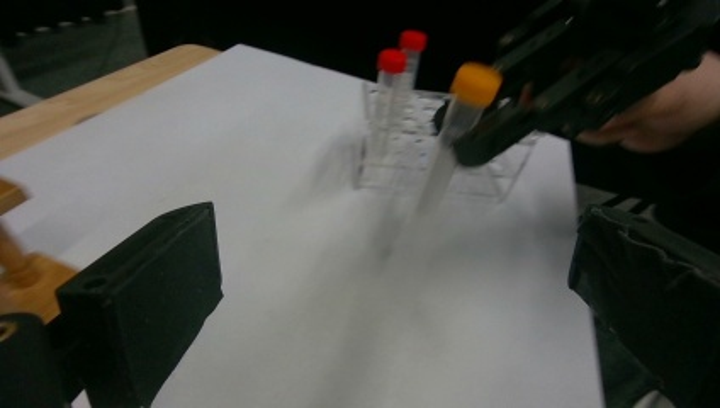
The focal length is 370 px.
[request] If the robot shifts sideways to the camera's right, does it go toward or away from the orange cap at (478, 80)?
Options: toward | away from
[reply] toward
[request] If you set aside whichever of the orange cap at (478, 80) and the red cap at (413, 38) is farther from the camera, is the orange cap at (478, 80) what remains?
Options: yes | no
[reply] yes
